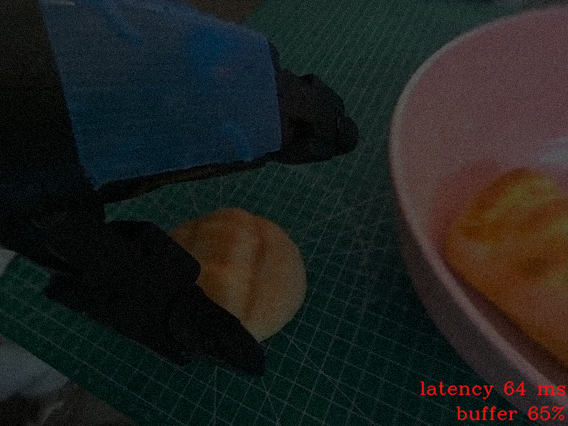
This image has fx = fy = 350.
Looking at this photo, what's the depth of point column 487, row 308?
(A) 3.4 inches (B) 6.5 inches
(B)
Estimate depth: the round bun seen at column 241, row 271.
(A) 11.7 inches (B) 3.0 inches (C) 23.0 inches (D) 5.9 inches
(D)
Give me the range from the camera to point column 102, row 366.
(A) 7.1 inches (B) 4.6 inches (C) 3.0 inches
(A)
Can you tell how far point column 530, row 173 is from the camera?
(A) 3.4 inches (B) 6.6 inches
(B)
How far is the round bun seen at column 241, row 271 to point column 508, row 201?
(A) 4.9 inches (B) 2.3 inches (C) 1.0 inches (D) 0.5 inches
(A)
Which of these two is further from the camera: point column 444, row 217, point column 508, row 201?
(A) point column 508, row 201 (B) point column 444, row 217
(B)
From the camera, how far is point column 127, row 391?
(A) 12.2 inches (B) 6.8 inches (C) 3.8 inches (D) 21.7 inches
(B)
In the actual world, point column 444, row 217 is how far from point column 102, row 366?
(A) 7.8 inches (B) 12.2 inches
(A)
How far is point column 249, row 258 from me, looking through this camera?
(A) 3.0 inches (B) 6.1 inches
(B)
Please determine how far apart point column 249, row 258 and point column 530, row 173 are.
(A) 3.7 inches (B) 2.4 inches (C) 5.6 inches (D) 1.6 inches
(C)
